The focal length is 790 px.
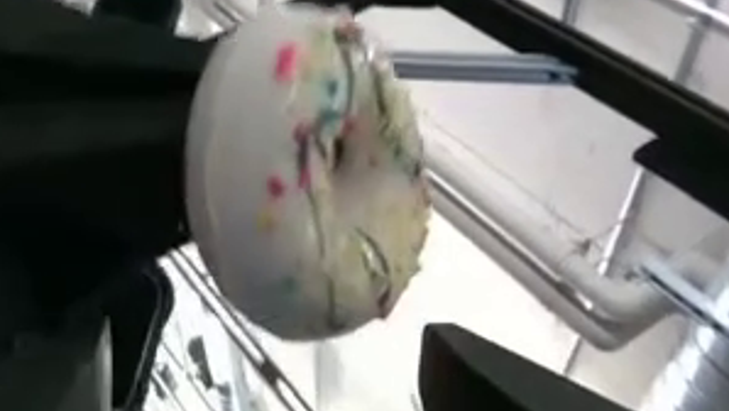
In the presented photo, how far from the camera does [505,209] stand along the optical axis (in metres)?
2.68

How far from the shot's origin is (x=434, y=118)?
293.1 centimetres

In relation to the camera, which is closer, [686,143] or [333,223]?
[333,223]

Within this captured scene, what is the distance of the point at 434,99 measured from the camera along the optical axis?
9.504 feet

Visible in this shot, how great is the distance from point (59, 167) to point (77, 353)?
48 millimetres

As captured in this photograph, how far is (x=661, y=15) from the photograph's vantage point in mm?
2183

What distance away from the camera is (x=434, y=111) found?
292.1 cm

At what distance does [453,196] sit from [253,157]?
2.63 metres

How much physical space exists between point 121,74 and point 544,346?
283.2 centimetres

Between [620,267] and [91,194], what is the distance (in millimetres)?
2626

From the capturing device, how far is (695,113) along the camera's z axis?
65.3cm

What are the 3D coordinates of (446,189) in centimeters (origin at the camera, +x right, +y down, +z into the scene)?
(25.5, -5.2, 274.2)

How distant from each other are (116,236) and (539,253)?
2494 mm

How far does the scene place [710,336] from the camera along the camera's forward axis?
2.03m

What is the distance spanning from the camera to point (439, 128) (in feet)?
9.62

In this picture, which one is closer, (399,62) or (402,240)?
(402,240)

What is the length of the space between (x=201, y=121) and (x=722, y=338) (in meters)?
2.08

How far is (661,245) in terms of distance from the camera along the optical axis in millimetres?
2504

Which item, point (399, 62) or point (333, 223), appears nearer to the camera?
point (333, 223)

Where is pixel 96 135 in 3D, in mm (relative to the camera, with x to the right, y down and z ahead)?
(-44, -12, 125)

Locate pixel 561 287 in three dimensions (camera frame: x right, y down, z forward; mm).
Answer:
(566, 245, 2516)
